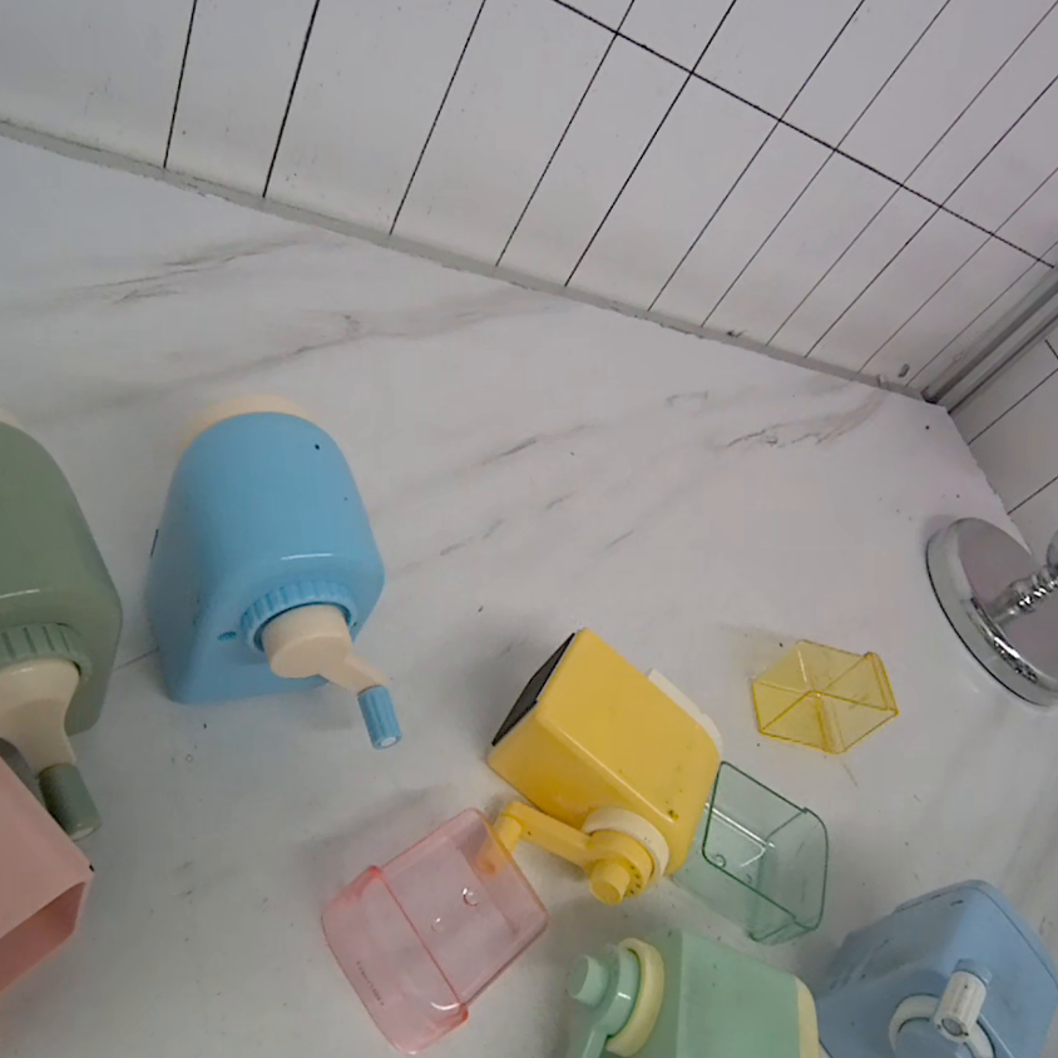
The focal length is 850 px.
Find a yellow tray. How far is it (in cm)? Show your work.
Position in the image: (824, 697)
Edge pixels: (752, 684), (898, 713)
Apparent size = √((898 − 752)² + (713 − 684)²) = 149 px
Physical size ≈ 7.3 cm
Distance from the camera = focal length × physical size / apparent size = 850 × 7.3 / 149 = 41.6 cm
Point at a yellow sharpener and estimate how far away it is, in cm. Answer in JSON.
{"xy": [601, 728], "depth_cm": 32.4}
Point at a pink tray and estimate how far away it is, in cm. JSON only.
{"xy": [431, 929], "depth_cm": 26.8}
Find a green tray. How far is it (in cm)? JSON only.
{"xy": [757, 850], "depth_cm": 38.7}
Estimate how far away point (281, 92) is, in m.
0.426
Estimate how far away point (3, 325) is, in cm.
32.7
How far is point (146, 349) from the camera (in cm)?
35.7
